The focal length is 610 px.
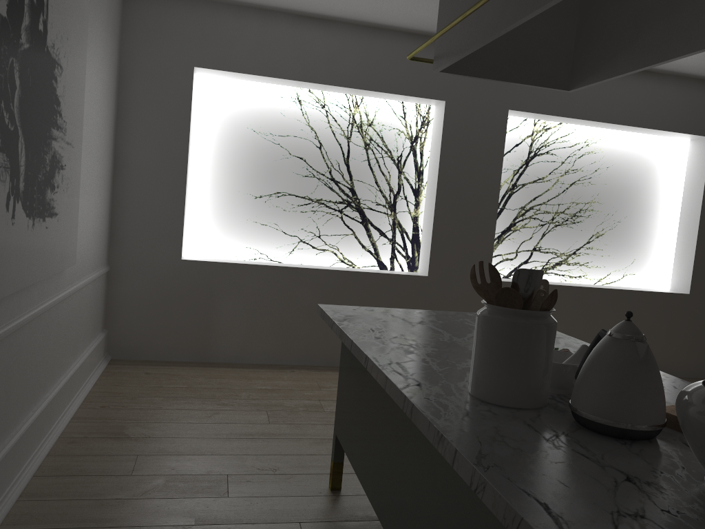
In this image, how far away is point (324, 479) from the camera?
8.24 ft

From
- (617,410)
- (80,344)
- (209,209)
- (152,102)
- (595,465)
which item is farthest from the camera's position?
(209,209)

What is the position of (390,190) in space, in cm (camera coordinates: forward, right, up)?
(475, 30, 58)

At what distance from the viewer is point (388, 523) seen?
166cm

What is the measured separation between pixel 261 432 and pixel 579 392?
2.06 m

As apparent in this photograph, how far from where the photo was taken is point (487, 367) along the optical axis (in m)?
1.30

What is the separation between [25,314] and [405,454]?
5.03 feet

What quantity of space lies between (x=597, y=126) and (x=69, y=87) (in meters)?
3.88

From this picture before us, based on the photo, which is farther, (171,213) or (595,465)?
(171,213)

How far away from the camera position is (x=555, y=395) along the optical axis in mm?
1418

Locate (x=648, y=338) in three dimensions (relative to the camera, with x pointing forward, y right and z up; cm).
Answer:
(491, 238, -60)

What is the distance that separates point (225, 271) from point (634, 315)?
3209 mm

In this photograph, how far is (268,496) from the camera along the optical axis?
2326mm

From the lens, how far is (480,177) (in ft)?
14.6

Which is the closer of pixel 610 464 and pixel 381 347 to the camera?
pixel 610 464

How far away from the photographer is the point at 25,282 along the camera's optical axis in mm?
2097

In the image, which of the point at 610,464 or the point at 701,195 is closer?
the point at 610,464

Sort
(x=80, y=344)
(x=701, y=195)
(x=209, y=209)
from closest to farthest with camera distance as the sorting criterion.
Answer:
(x=80, y=344) → (x=209, y=209) → (x=701, y=195)

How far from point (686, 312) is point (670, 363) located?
1.42 ft

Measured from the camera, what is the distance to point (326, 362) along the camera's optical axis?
4358 millimetres

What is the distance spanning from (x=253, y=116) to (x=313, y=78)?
1.96ft

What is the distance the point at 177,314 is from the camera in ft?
13.5

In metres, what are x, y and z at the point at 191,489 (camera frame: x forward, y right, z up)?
(2.33, -0.61, -0.86)
